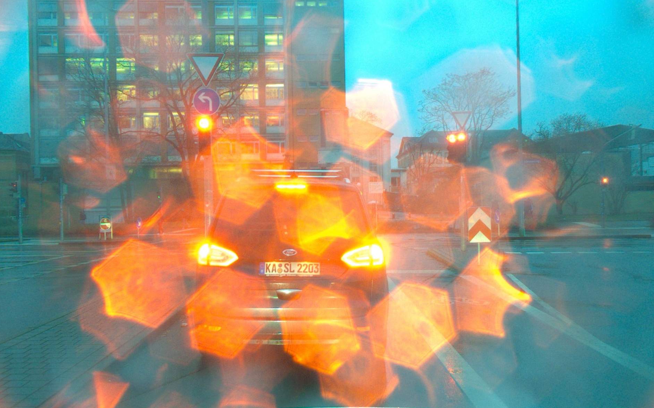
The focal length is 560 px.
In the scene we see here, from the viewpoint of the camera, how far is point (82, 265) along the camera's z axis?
2788 centimetres

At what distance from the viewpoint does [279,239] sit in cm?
469

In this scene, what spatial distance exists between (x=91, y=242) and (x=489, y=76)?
2147 cm

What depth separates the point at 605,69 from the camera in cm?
1149

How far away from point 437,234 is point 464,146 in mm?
1977

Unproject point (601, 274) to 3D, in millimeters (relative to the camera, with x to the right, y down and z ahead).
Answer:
(5724, 1413, 11631)

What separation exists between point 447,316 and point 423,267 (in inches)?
45.2

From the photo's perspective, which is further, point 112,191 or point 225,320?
point 112,191

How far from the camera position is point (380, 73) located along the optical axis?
15588 mm

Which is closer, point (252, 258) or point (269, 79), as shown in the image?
point (252, 258)

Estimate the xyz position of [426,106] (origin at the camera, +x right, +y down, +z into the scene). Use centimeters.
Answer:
(278, -260, 1564)

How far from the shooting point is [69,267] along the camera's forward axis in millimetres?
27716

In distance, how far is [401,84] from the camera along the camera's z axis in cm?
1562

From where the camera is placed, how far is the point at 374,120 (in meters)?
15.9

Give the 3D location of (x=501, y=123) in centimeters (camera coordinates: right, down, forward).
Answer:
(383, -169, 1225)

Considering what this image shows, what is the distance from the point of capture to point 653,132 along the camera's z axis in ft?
234

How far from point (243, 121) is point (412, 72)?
17.7ft

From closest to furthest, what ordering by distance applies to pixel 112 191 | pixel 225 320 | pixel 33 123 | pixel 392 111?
pixel 225 320 < pixel 392 111 < pixel 112 191 < pixel 33 123

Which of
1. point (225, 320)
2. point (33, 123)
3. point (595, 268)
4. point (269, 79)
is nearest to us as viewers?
point (225, 320)

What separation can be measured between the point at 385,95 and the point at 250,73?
14.9 feet

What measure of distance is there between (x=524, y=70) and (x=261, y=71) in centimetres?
713

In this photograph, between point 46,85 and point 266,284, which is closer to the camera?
point 266,284

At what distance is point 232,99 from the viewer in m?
12.6
